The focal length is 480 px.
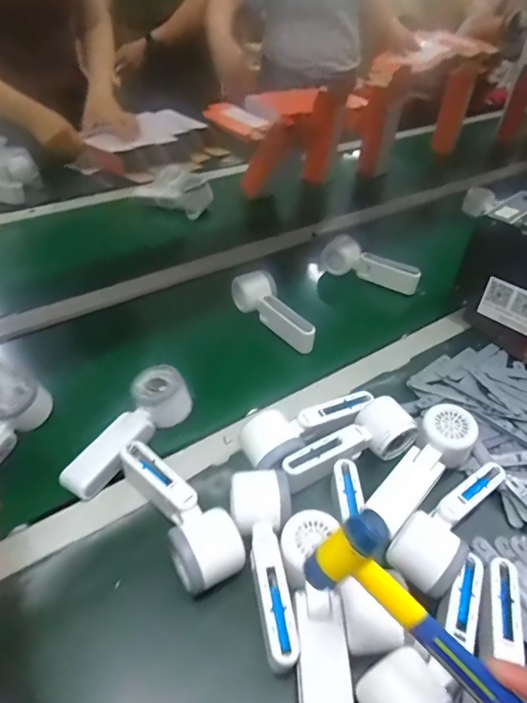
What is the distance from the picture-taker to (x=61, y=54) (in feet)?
3.829

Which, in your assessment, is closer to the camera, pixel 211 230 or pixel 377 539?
pixel 377 539

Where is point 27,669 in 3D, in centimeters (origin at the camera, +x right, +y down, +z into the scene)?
(-18.6, 25.1, 37.5)

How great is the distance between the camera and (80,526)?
46.6 cm

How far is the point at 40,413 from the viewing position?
54.8 cm

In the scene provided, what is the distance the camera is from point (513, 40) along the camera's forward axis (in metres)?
1.797

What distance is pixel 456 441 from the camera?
50.3 centimetres

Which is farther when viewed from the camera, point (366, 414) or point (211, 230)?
point (211, 230)

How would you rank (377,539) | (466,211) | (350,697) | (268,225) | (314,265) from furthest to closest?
(268,225) > (466,211) > (314,265) > (350,697) > (377,539)

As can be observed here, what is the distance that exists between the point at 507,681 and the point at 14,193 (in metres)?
1.062

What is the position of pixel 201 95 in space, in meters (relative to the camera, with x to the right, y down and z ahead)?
(-0.199, -0.824, 1.534)

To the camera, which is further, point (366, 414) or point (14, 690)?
point (366, 414)

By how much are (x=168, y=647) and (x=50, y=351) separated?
1.188 m

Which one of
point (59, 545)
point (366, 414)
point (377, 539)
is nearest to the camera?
point (377, 539)

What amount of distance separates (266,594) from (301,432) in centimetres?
16.9

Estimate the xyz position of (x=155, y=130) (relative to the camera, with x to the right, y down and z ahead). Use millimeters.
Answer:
(-258, -528, 1140)

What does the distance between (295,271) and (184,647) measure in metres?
0.616

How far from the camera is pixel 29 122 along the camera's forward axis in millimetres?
1005

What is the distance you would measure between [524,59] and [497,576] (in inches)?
69.43

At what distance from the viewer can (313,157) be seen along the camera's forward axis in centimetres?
109.3

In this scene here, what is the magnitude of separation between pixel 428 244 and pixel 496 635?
855 mm

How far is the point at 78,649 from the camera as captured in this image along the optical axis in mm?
392

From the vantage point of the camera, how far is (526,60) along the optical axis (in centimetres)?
154.2
